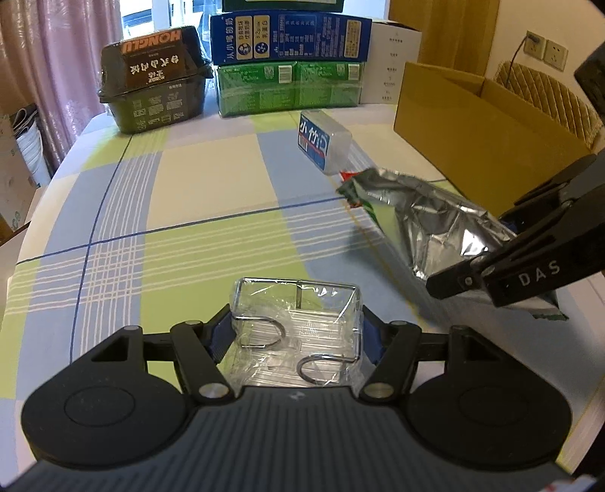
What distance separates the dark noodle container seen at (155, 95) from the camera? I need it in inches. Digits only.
14.2

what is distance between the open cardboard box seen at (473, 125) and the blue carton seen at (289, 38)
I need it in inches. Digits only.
12.0

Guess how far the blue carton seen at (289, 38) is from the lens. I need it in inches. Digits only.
14.4

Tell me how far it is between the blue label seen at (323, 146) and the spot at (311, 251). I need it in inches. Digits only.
5.3

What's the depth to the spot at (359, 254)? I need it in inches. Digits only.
9.8

